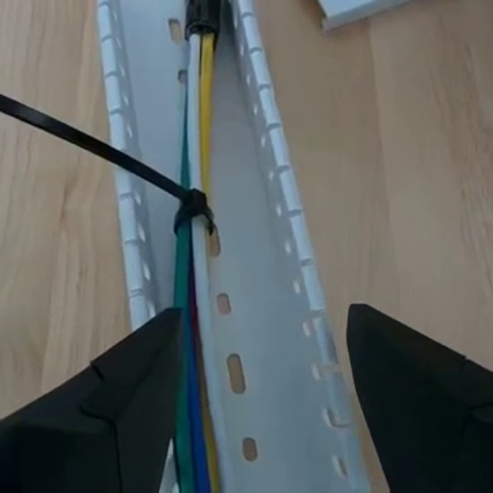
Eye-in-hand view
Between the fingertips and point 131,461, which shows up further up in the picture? the fingertips
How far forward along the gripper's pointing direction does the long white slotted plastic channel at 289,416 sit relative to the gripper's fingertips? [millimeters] around 21 mm
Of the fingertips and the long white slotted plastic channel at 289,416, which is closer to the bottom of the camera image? the long white slotted plastic channel at 289,416
